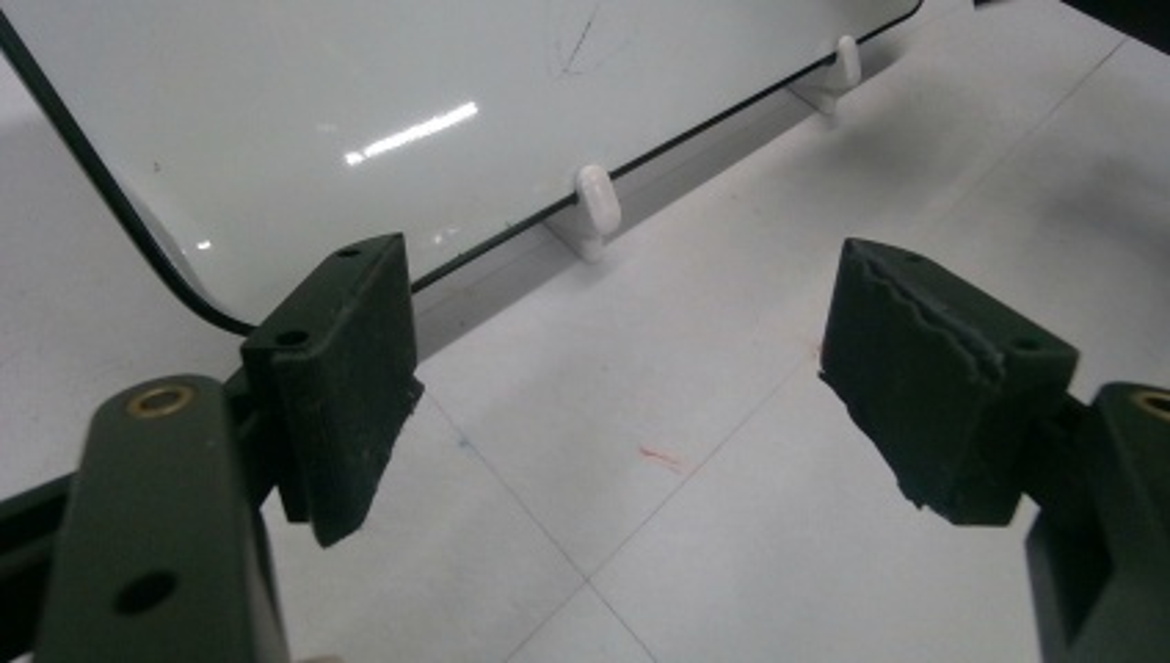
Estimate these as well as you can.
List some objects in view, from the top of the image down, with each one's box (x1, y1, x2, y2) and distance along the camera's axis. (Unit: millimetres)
1. white glass board: [0, 0, 919, 323], 134 mm
2. white plastic clip: [792, 36, 861, 116], 296 mm
3. white plastic clip: [546, 166, 621, 262], 194 mm

